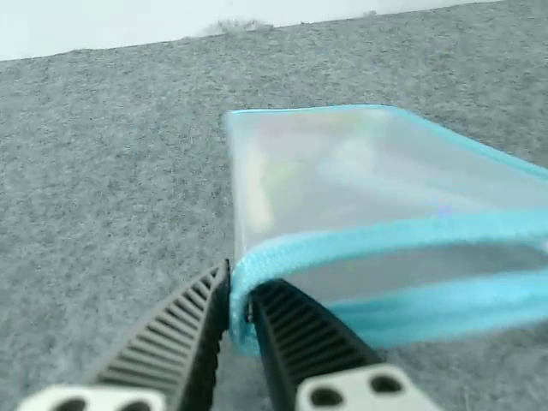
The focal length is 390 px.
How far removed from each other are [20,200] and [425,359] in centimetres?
27.4

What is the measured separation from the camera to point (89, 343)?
200mm

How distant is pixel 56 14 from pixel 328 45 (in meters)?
0.268

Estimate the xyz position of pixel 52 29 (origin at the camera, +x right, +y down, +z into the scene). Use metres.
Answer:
(-0.218, -0.174, 0.383)

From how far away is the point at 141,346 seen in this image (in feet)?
0.301

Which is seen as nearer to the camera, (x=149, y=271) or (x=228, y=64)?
(x=149, y=271)

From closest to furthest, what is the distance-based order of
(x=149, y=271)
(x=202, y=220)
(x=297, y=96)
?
1. (x=149, y=271)
2. (x=202, y=220)
3. (x=297, y=96)

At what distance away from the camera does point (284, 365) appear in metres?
0.088

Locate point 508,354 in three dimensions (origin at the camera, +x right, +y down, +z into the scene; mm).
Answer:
(115, 73, 189)

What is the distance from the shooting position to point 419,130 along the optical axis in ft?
0.899

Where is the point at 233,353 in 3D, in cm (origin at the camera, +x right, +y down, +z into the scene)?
(-2.0, 7.3, 19.3)

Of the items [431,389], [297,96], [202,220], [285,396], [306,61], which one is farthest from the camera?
[306,61]

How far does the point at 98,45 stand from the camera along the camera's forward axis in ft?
1.325

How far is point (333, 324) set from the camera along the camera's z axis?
0.099 metres

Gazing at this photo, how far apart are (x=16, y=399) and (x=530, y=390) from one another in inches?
9.52

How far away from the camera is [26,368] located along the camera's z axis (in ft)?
0.633

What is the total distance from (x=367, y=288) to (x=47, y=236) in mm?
200

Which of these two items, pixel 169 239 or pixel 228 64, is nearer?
pixel 169 239

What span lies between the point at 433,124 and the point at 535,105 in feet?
0.326

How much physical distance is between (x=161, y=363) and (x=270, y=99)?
28.3 centimetres

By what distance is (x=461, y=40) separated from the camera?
394mm

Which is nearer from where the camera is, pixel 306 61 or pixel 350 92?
pixel 350 92

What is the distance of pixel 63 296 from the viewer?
218 millimetres
